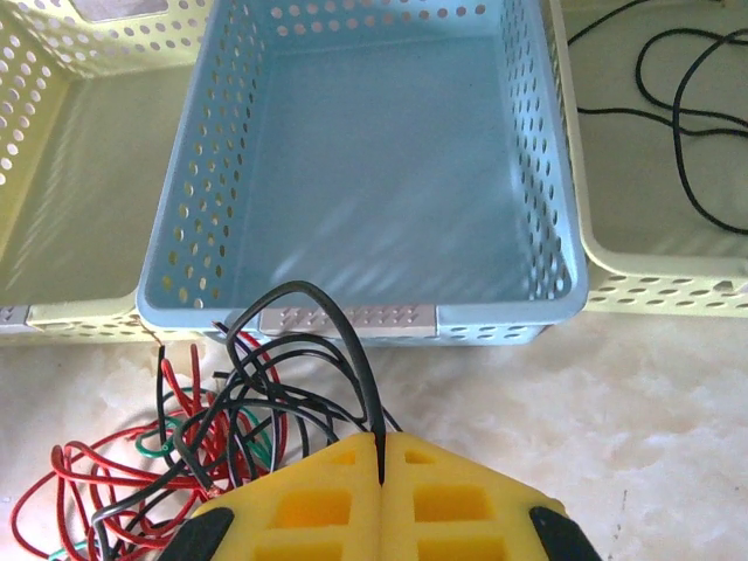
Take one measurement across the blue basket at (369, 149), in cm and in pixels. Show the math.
True span ≈ 20.9 cm
Edge pixels: (168, 172), (569, 172)
Apparent span = 569 - 168 = 401 px
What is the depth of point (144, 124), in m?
0.39
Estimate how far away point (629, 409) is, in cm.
24.6
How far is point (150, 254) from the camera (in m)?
0.23
